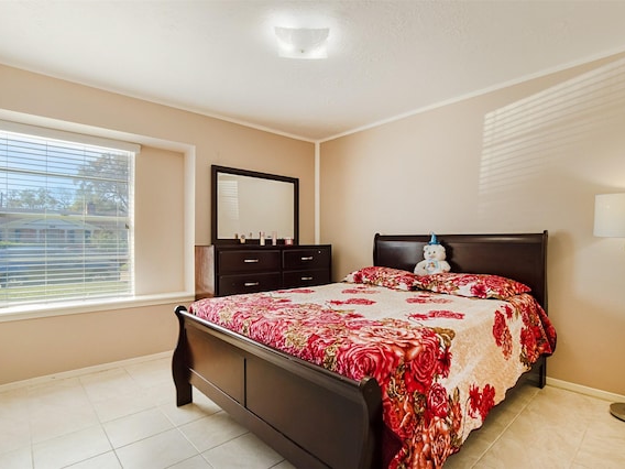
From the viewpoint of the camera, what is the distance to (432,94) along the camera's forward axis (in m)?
3.32

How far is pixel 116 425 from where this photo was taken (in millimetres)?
2249

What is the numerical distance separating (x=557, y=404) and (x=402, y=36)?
2.77 m

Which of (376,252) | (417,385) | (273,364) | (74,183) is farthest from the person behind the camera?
(376,252)

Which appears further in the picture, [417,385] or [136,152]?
[136,152]

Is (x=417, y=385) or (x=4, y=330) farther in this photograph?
(x=4, y=330)

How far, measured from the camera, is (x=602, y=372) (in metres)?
2.62

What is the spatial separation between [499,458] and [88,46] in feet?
11.9

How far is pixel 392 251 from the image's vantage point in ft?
12.6

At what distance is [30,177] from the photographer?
307 cm

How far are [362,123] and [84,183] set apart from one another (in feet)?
9.79

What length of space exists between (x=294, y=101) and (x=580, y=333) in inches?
123

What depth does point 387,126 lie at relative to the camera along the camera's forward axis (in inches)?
158

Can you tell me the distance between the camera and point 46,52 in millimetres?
2553

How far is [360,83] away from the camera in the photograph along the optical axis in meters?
3.07

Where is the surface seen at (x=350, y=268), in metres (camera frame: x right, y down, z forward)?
(0.48, 0.42, 4.45)

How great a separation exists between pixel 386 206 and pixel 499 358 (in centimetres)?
220

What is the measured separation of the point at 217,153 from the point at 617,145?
3.52 m

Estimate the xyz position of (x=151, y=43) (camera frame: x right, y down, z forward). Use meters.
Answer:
(-1.10, -1.31, 2.42)

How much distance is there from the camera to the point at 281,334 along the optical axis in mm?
1744

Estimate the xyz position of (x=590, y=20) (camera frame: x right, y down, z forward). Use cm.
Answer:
(173, -133, 221)

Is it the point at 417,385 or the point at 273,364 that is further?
the point at 273,364

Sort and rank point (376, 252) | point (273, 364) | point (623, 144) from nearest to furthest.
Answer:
point (273, 364)
point (623, 144)
point (376, 252)
